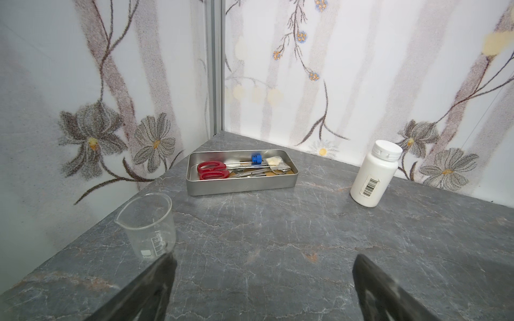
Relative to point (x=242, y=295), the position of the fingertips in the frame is higher.
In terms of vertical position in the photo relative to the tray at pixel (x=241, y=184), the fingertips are further down.
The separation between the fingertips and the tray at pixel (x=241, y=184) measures 8.7 inches.
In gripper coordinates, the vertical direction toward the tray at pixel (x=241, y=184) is down.
